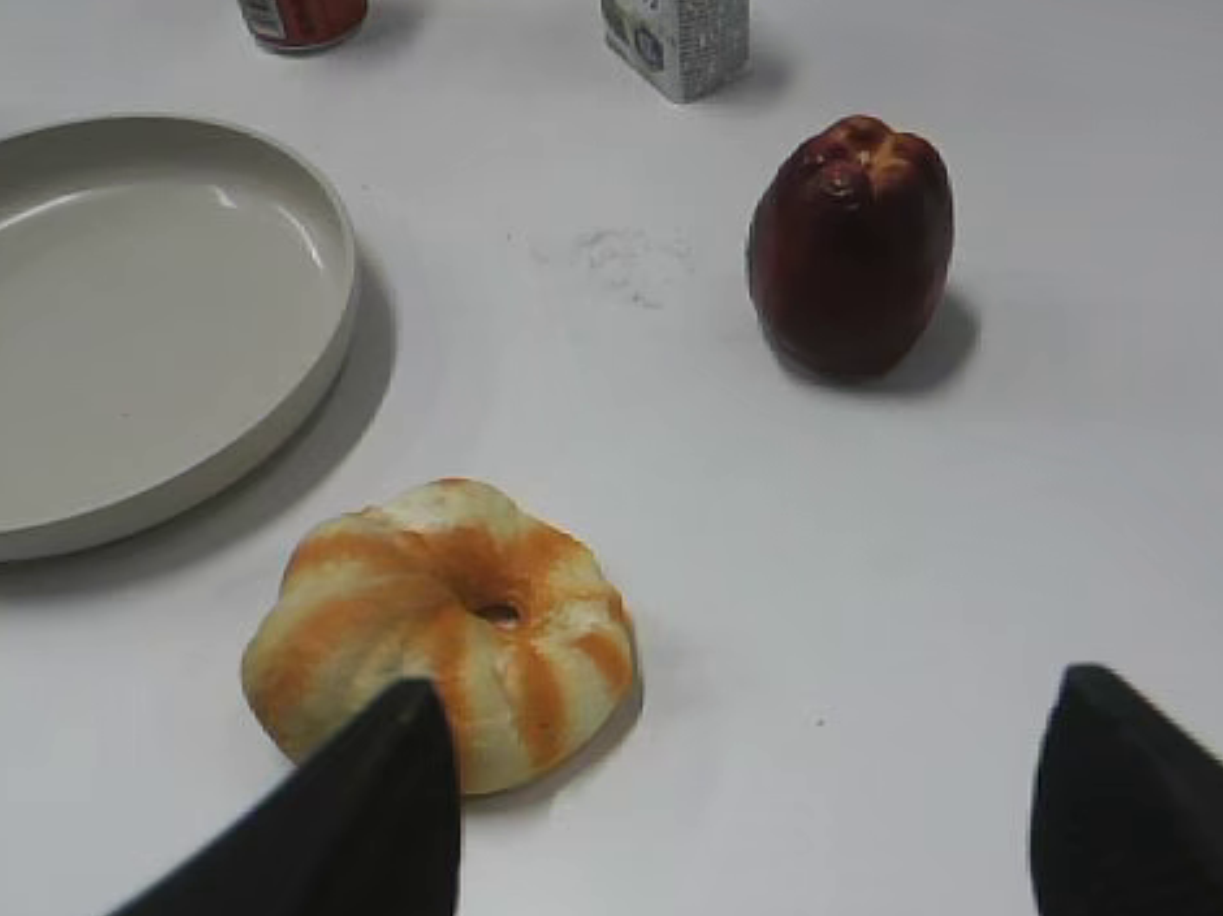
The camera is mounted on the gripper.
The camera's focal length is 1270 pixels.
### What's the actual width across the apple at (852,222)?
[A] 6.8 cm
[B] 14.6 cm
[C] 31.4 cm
[A] 6.8 cm

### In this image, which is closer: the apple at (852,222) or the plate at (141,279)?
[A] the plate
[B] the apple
[B] the apple

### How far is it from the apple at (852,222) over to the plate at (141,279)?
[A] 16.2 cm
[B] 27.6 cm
[B] 27.6 cm

